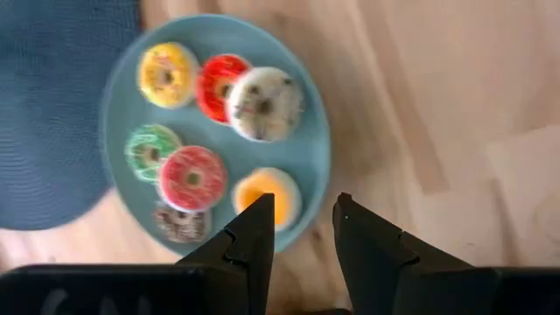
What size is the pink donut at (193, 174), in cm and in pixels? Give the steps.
Real size ≈ 4.7 cm
Edge pixels: (160, 178), (226, 178)
Size in the image = 226 − 160 = 66 px
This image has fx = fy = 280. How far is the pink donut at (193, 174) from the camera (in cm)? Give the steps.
Distance = focal length × real size / size in the image = 280 × 4.7 / 66 = 19.9 cm
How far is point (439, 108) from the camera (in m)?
0.180
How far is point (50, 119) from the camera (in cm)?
26.8
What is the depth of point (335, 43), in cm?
19.0
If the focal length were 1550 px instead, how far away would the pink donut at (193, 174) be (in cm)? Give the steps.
Distance = focal length × real size / size in the image = 1550 × 4.7 / 66 = 110.4 cm
